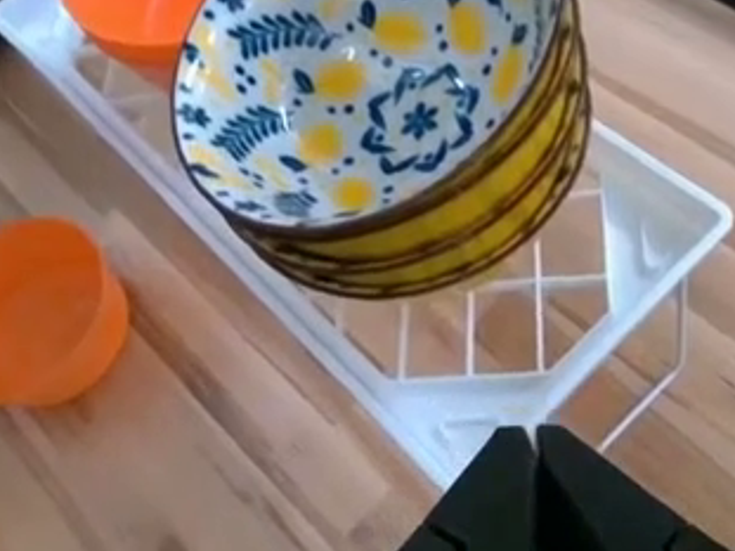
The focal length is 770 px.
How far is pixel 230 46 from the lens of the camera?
0.247 meters

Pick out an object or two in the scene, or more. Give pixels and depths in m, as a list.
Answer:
- tray (641, 230): 0.268 m

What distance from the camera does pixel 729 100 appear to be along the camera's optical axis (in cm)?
44.4

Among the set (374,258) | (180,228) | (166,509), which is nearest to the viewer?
(374,258)

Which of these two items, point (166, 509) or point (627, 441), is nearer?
point (627, 441)

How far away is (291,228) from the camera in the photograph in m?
0.194

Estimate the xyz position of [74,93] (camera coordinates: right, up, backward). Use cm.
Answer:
(-13.0, 8.1, -37.1)

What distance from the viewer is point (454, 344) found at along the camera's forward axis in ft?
1.396

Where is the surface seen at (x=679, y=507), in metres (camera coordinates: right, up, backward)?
(0.152, -0.113, -0.352)

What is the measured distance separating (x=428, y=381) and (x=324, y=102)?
0.326 feet

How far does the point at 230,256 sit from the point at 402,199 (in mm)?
133

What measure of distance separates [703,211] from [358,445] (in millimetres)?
232

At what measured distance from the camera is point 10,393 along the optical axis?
0.459m

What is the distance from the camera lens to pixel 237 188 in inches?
8.66

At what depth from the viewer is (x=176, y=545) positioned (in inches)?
16.60

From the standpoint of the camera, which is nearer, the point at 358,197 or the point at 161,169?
the point at 358,197

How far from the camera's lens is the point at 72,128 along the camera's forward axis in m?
0.590

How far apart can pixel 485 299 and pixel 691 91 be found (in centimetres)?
18.3
